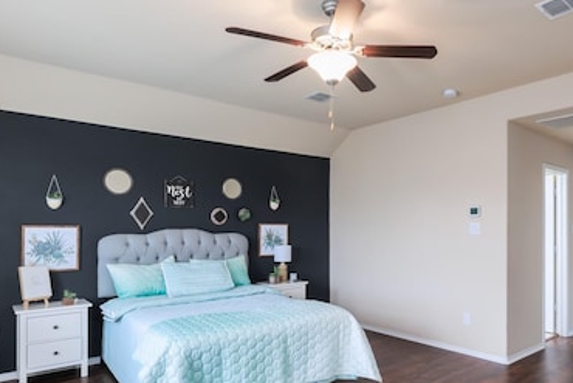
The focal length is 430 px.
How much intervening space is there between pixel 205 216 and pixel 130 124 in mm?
1265

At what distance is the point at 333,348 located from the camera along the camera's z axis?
353 cm

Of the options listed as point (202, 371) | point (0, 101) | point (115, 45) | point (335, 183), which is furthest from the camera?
point (335, 183)

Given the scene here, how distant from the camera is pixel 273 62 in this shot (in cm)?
382

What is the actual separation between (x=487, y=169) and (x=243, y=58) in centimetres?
259

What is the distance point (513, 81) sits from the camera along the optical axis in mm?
3844

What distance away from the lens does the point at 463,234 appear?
14.6ft

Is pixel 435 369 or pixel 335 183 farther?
pixel 335 183

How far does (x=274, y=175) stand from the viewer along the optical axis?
237 inches

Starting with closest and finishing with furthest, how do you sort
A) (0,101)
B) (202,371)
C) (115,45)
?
(202,371) → (115,45) → (0,101)

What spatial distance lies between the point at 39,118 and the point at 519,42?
4.33 m

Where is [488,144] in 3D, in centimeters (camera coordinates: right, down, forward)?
(211, -49, 425)

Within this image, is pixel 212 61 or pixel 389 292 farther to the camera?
pixel 389 292

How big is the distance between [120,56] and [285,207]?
2.87 m

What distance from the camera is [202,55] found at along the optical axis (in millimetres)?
3748

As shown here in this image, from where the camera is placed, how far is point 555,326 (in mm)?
4965

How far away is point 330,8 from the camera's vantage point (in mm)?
2768

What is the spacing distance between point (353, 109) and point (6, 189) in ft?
11.4

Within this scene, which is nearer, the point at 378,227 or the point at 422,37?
the point at 422,37

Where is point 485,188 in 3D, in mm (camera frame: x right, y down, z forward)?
(2089, -37, 4252)

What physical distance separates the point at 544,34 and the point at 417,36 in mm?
898

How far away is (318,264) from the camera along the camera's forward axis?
20.7 feet

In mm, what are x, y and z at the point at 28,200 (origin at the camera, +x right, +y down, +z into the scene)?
(-2340, 120, 4557)
